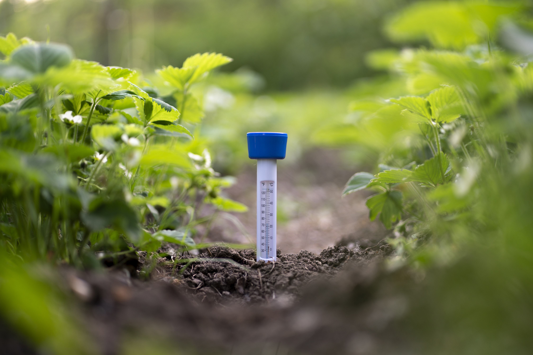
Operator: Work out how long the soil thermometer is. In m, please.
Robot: about 0.161 m
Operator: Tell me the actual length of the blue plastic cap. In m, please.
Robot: about 0.046 m
